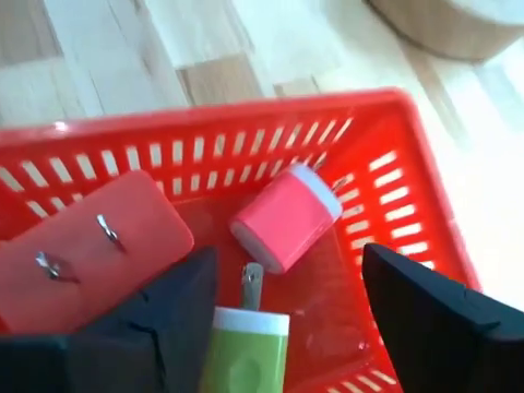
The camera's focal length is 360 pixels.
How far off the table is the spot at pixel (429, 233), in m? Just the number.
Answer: 0.046
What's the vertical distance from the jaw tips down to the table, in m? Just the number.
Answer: 0.048
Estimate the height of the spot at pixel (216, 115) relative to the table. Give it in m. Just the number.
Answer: 0.053
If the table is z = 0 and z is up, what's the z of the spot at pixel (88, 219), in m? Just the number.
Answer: 0.056
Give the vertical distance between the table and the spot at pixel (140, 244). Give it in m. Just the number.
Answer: 0.056
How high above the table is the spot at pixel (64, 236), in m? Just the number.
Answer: 0.056
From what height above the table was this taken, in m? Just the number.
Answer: 0.152
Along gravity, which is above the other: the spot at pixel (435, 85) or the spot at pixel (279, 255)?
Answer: spot at pixel (279, 255)
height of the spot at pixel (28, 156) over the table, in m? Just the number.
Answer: 0.049
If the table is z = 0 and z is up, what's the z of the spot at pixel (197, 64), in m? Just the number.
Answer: 0.000
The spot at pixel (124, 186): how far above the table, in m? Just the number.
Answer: 0.056
